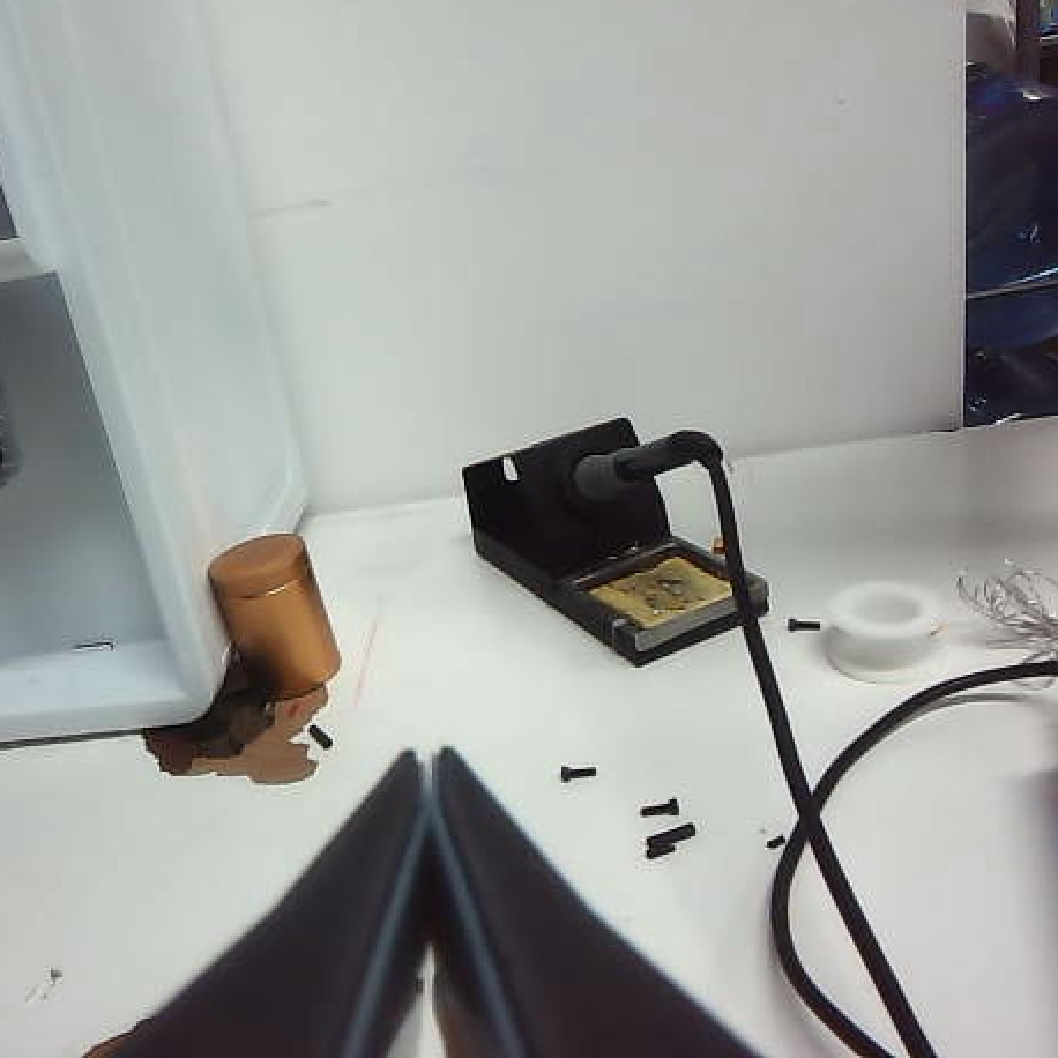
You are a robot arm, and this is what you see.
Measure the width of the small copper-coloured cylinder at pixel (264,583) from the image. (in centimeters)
4.5
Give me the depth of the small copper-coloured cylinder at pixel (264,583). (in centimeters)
47.6
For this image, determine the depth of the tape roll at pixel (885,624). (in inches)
17.5
